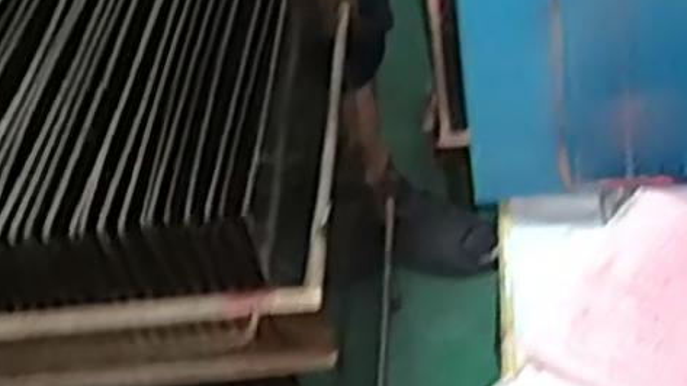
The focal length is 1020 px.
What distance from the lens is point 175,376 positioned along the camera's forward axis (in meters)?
0.902

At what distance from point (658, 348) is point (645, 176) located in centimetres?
22.2

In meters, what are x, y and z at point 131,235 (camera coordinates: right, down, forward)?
(-0.164, 0.035, 0.820)

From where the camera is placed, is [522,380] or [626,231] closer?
[522,380]

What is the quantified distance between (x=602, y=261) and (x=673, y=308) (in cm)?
7.7

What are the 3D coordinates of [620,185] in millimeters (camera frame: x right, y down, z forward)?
(245, -7, 882)

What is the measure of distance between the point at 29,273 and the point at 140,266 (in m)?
0.090

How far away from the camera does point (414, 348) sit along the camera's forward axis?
1474 millimetres

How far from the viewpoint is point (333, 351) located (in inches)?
34.49

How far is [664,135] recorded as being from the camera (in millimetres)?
874

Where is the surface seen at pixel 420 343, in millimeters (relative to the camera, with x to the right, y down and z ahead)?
(113, 220, 1478)

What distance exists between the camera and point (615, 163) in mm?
891

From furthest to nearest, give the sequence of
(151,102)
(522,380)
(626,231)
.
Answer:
(151,102) → (626,231) → (522,380)

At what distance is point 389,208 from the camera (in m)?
1.474

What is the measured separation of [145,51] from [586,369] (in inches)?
20.63

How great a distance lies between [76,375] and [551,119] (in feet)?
1.540

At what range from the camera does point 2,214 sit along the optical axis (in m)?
0.842

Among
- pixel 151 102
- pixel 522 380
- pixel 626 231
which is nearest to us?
pixel 522 380

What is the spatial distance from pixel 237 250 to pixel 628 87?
14.09 inches

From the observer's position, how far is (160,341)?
2.896 feet

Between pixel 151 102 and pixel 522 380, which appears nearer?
pixel 522 380

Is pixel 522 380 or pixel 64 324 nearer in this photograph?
pixel 522 380

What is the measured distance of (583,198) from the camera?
0.894 m
